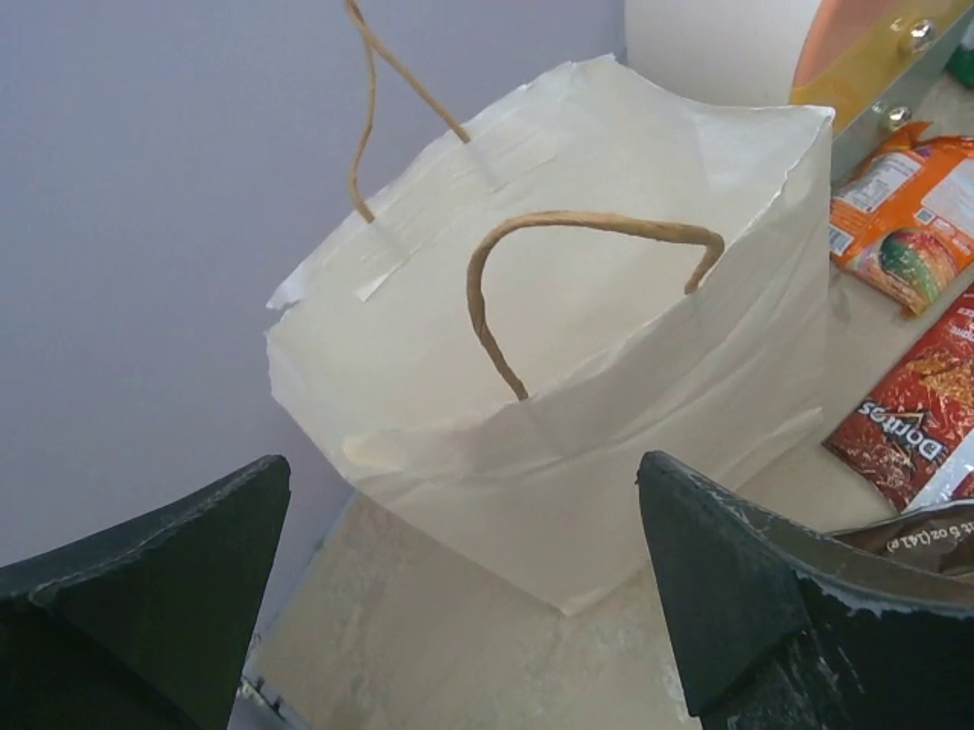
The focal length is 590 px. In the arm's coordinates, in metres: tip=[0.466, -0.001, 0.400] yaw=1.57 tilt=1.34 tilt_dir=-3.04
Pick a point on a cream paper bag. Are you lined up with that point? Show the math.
Cream paper bag: pixel (609, 382)
Spot straight below the gripper: (670, 611)
Gap right in the picture ≈ 0.025 m (as if seen from straight overhead; perspective puts the point's pixel left of the landing spot)
Gap up in the picture ≈ 0.057 m
Picture right, in the arm's axes = (cos(yaw), sin(yaw)) = (cos(1.57), sin(1.57)) = (0.001, 1.000)
Picture up, in the arm's axes = (-sin(yaw), cos(yaw)) = (-1.000, 0.001)
Move = gap right · picture right + gap up · picture up = 0.025 · (0.001, 1.000) + 0.057 · (-1.000, 0.001) = (-0.057, 0.025) m
Goal = tip + move = (0.466, -0.001) + (-0.057, 0.025) = (0.409, 0.024) m
Length of the move = √((-0.057)² + 0.025²) = 0.062 m
Lined up (within 0.02 m)? 0.062 ≥ 0.02, so no
